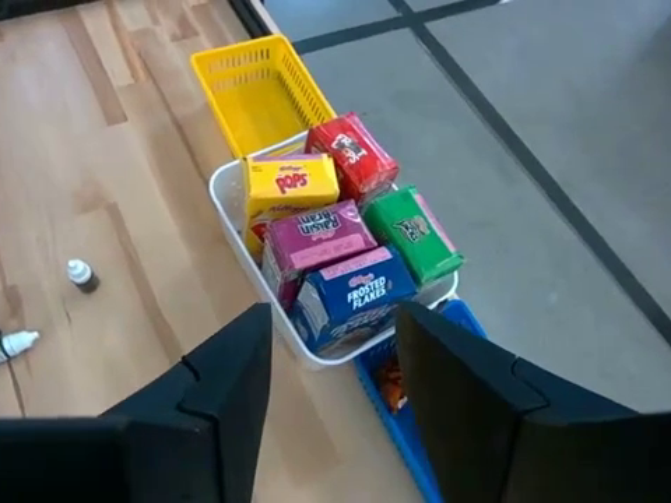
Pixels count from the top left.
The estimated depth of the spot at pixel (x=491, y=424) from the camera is 6.6 cm.
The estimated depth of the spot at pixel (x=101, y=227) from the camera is 43.1 cm.
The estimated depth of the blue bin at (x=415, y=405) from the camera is 9.5 cm.
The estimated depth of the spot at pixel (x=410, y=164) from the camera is 160.8 cm.
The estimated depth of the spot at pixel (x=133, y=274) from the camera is 41.8 cm.
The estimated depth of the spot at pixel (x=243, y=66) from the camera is 51.2 cm.
